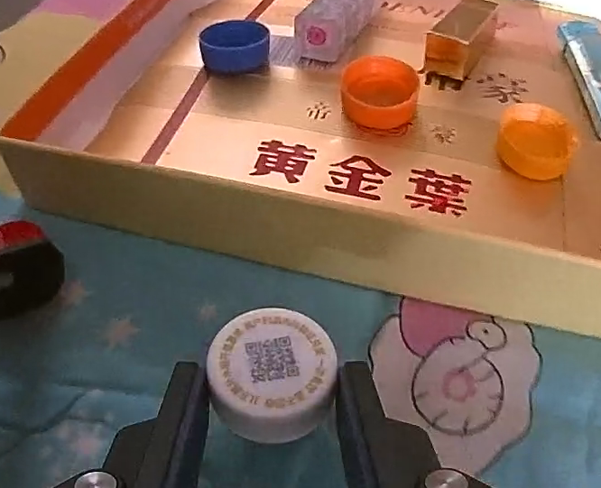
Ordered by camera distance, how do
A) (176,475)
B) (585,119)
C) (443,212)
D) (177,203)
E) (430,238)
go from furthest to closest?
(585,119) > (443,212) > (177,203) > (430,238) > (176,475)

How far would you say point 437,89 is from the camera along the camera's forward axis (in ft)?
0.716

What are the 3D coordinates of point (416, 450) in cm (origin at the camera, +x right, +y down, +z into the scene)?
(2.0, 3.6, 9.0)

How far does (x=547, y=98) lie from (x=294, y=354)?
0.166 m

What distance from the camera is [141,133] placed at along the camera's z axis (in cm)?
20.8

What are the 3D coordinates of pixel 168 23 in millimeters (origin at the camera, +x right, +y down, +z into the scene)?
(-64, -107, 251)

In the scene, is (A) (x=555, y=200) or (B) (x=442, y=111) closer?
(A) (x=555, y=200)

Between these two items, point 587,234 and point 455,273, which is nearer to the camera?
point 455,273

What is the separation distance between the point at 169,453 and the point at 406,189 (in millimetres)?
126

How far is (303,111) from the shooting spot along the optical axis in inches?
8.33

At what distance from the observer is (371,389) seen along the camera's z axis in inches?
4.29

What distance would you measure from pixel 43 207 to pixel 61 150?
3.6 centimetres

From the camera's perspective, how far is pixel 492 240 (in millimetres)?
131

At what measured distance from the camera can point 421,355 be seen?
146 millimetres

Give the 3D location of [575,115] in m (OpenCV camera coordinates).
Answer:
(0.115, -0.053, 0.208)

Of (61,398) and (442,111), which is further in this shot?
(442,111)

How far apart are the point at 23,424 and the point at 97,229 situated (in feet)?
0.233

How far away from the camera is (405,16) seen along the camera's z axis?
0.871 ft

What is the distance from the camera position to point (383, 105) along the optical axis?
0.207 meters

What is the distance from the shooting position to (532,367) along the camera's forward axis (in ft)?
0.466

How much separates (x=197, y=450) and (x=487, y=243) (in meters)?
0.082

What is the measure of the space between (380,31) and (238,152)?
0.106m

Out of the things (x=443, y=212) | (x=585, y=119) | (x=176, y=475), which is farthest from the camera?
(x=585, y=119)
